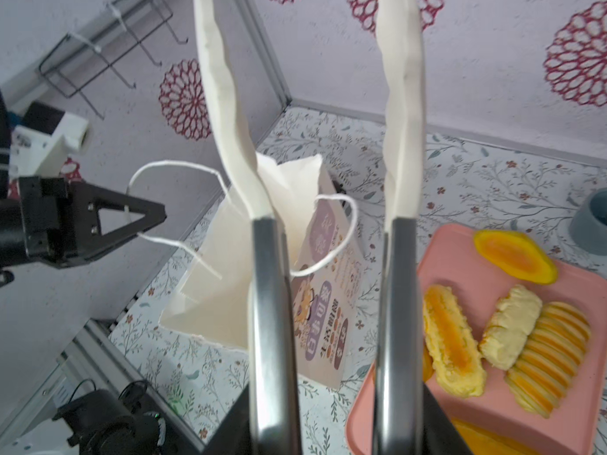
Prompt: How far does the camera sit from the spot at pixel (x=368, y=47), in cm? Leave out the unit.
Response: 63.0

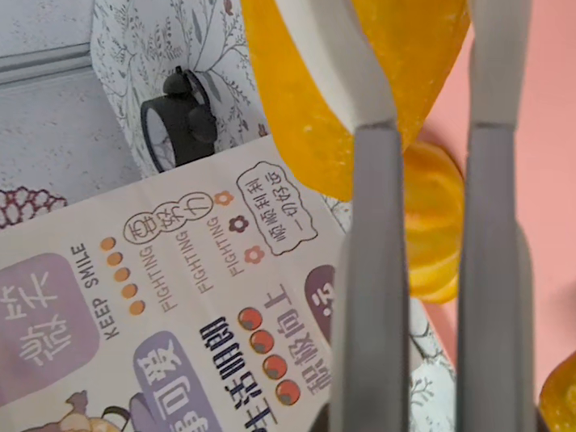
Prompt: How far does the camera sit from the spot at pixel (x=362, y=169), in cm? Leave out the unit.
Response: 8.2

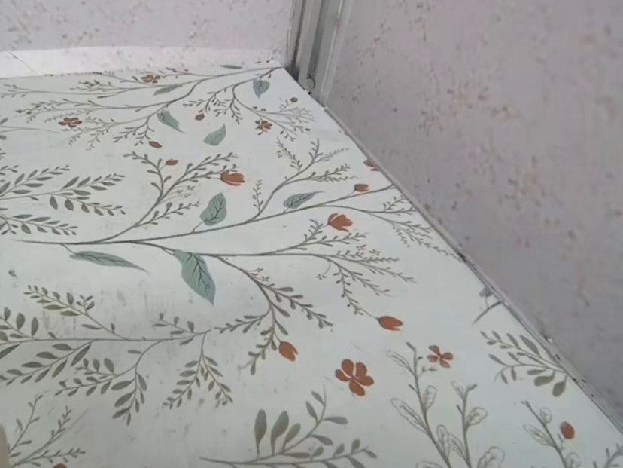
Prompt: How far does the camera sit from the spot at pixel (x=175, y=417), in cm? Leave out the unit.
Response: 19.7

